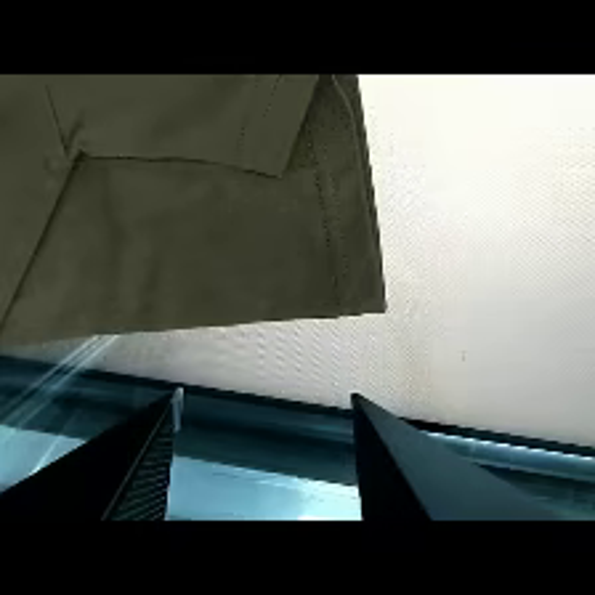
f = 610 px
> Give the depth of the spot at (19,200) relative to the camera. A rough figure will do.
Estimated at 31 cm.
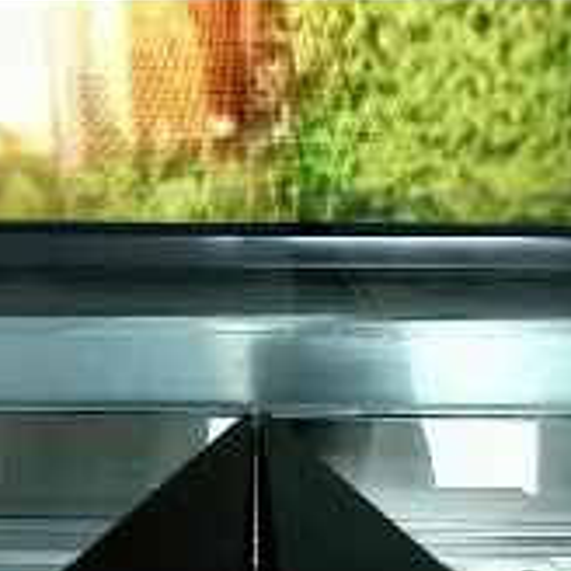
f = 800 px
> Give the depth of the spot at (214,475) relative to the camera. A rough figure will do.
Estimated at 16 cm.
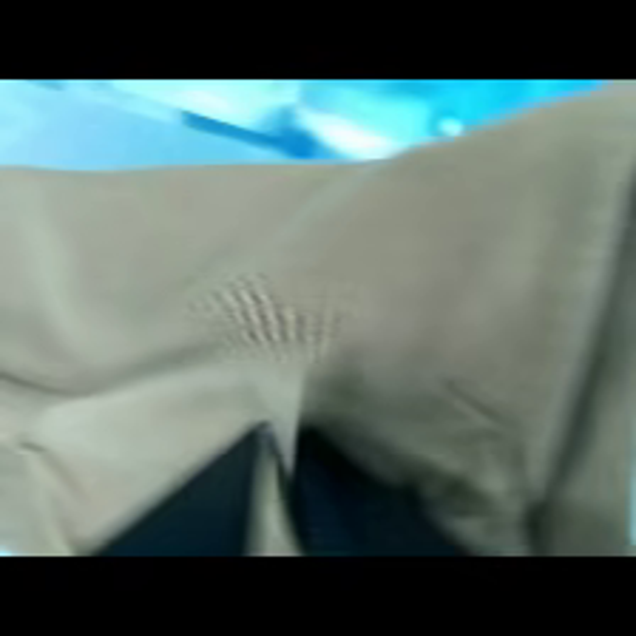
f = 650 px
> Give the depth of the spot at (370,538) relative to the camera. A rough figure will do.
Estimated at 13 cm.
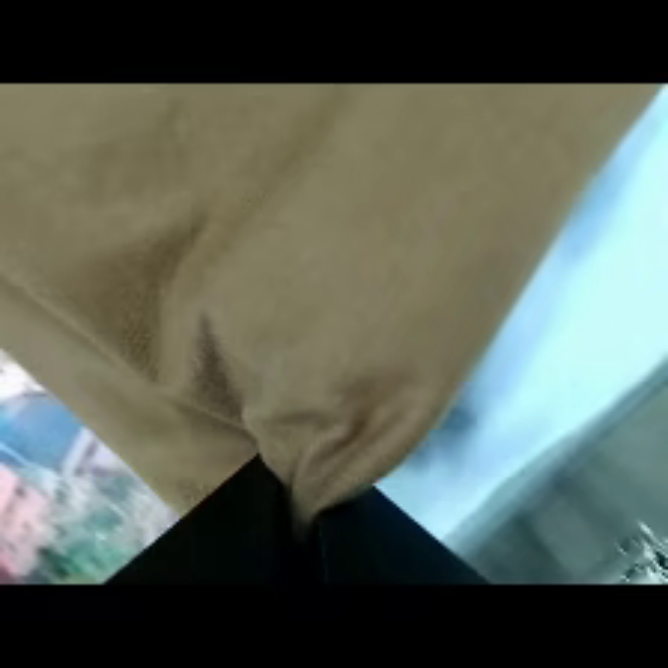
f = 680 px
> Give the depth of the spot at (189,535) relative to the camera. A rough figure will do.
Estimated at 14 cm.
